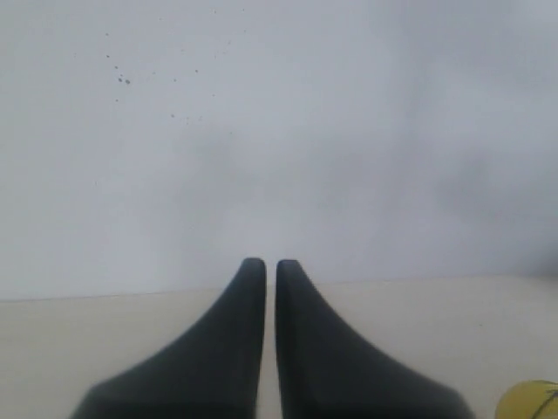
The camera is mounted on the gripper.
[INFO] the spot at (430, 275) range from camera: 86.7 cm.
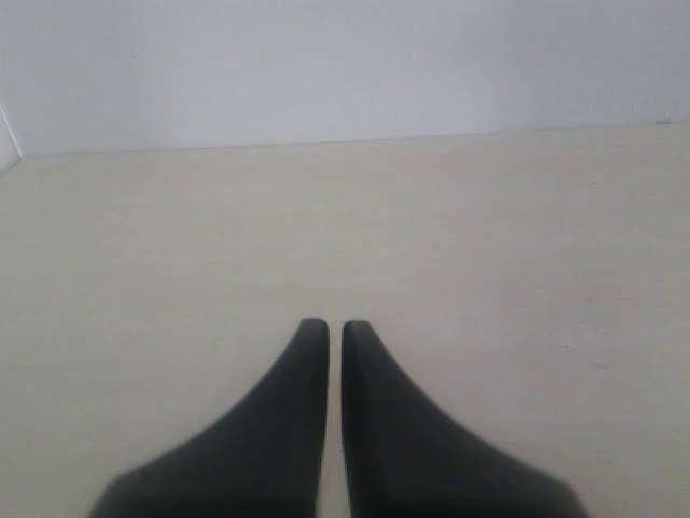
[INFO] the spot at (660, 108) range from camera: 63.8 cm.
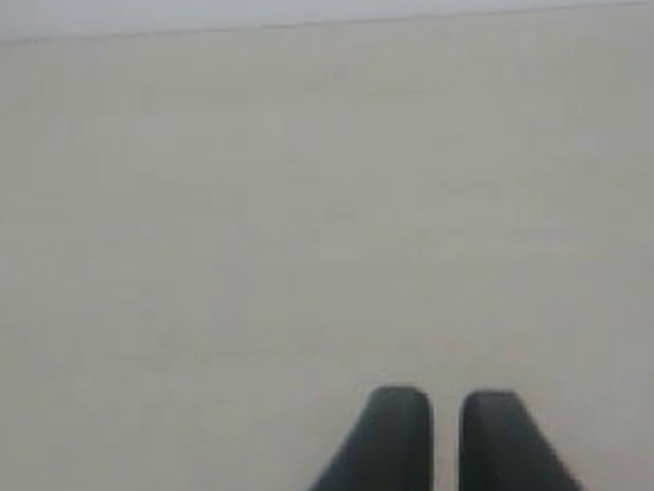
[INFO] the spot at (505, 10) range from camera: 66.0 cm.
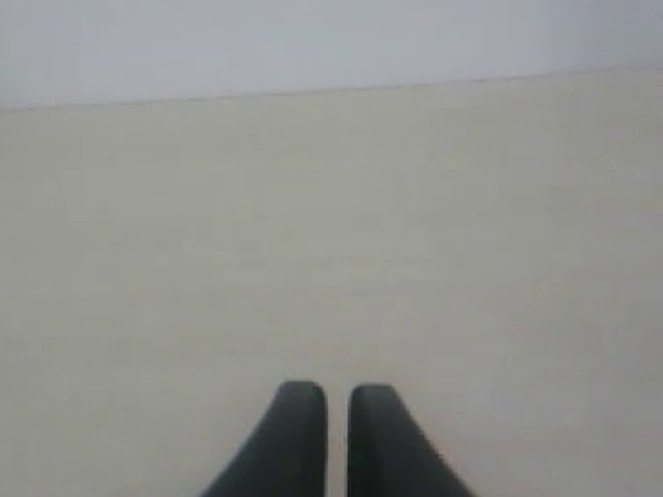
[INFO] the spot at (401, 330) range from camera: 42.9 cm.
